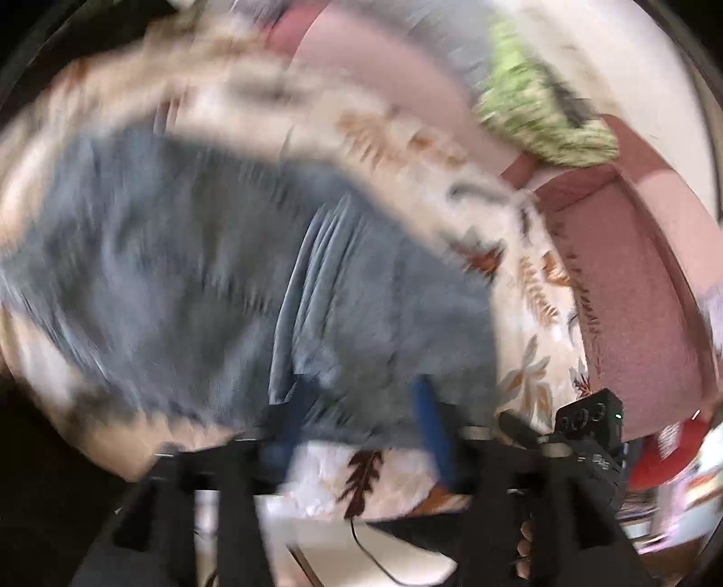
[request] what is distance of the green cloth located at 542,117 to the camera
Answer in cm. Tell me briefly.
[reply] 39.8 centimetres or so.
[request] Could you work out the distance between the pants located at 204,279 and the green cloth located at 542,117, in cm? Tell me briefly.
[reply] About 68.8 centimetres.
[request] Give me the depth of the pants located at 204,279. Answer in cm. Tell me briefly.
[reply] Its depth is about 14.0 centimetres.
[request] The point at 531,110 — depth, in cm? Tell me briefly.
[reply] It's about 39.0 centimetres away.
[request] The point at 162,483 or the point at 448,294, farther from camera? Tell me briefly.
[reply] That's the point at 448,294.
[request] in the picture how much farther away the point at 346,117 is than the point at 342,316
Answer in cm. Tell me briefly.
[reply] 16.6 centimetres behind.
